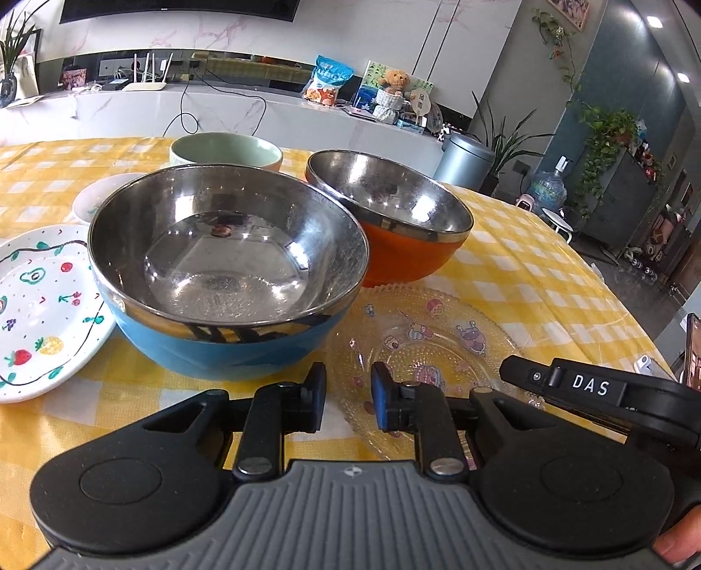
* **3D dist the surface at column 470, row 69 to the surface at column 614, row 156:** 144 centimeters
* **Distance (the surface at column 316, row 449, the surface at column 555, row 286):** 37 centimeters
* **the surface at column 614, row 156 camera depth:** 177 centimeters
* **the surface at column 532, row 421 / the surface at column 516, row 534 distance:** 4 centimeters
